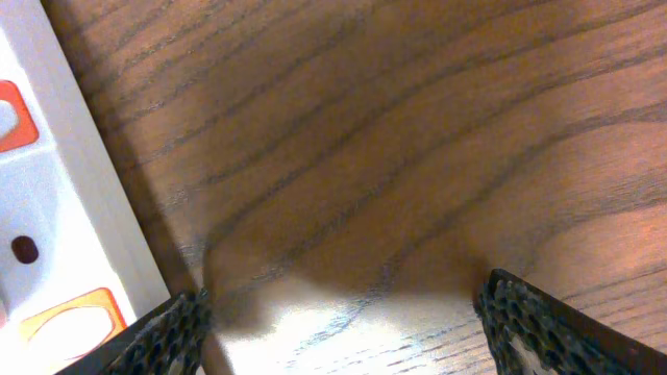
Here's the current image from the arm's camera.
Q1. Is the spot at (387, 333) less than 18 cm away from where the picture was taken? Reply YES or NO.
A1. YES

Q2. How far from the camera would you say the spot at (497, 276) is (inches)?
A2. 3.7 in

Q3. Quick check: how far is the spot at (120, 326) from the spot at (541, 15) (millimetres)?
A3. 139 mm

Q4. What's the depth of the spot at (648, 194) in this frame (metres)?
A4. 0.094 m

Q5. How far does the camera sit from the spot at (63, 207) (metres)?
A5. 0.083 m

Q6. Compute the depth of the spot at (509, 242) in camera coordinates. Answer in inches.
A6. 3.8 in

